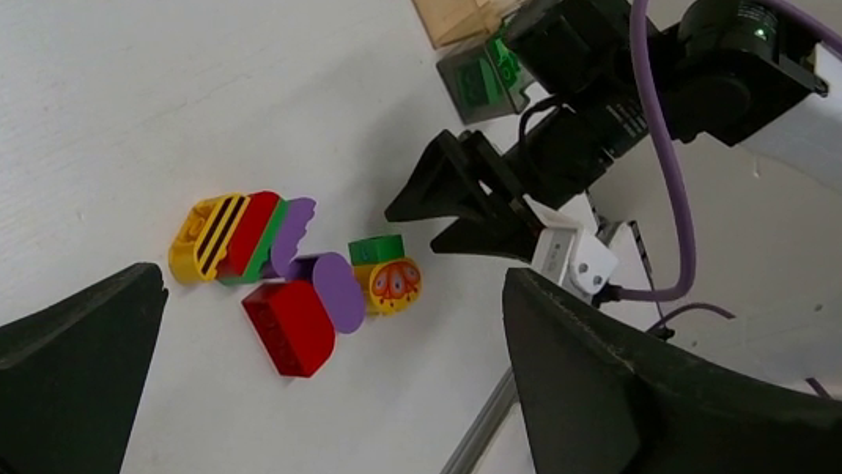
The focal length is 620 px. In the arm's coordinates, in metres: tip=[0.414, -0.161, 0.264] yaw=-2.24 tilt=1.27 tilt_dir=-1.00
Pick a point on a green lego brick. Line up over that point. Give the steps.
Green lego brick: at (254, 274)
Spot straight below the gripper: (4, 322)
Error right in the image ≈ 0.136 m
Error up in the image ≈ 0.036 m
Image right, in the arm's axes = (cos(yaw), sin(yaw)) = (cos(-2.24), sin(-2.24)) = (-0.620, -0.784)
Image up, in the arm's axes = (-sin(yaw), cos(yaw)) = (0.784, -0.620)
Move = error right · image right + error up · image up = 0.136 · (-0.620, -0.784) + 0.036 · (0.784, -0.620) = (-0.056, -0.129) m
New position = tip + move = (0.414, -0.161) + (-0.056, -0.129) = (0.358, -0.290) m
Distance to move = √((-0.056)² + (-0.129)²) = 0.141 m
Lined up to begin with (within 0.02 m)? 0.141 ≥ 0.02, so no
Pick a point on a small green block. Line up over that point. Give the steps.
Small green block: at (375, 251)
Spot straight below the gripper: (4, 322)
Error right in the image ≈ 0.253 m
Error up in the image ≈ 0.066 m
Image right, in the arm's axes = (cos(yaw), sin(yaw)) = (cos(-2.24), sin(-2.24)) = (-0.620, -0.784)
Image up, in the arm's axes = (-sin(yaw), cos(yaw)) = (0.784, -0.620)
Move = error right · image right + error up · image up = 0.253 · (-0.620, -0.784) + 0.066 · (0.784, -0.620) = (-0.105, -0.239) m
New position = tip + move = (0.414, -0.161) + (-0.105, -0.239) = (0.309, -0.400) m
Distance to move = √((-0.105)² + (-0.239)²) = 0.261 m
Lined up to begin with (within 0.02 m)? 0.261 ≥ 0.02, so no
